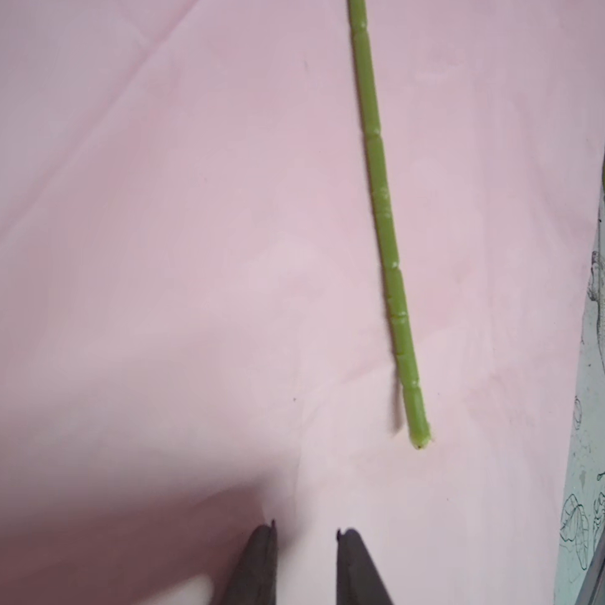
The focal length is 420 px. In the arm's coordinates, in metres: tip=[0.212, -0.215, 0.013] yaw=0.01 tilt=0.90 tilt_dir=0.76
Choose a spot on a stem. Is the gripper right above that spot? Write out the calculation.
Stem: at (382, 208)
Where the gripper would land: (284, 549)
Gap right in the picture ≈ 0.033 m
Gap up in the picture ≈ 0.082 m
Picture right, in the arm's axes = (cos(yaw), sin(yaw)) = (cos(0.01), sin(0.01)) = (1.000, 0.010)
Picture up, in the arm's axes = (-sin(yaw), cos(yaw)) = (-0.010, 1.000)
Move = gap right × picture right + gap up × picture up = 0.033 × (1.000, 0.010) + 0.082 × (-0.010, 1.000) = (0.032, 0.082) m
Target = tip + move = (0.212, -0.215) + (0.032, 0.082) = (0.244, -0.133) m
Length of the move = √(0.032² + 0.082²) = 0.088 m
Lined up (within 0.02 m)? 0.088 ≥ 0.02, so no
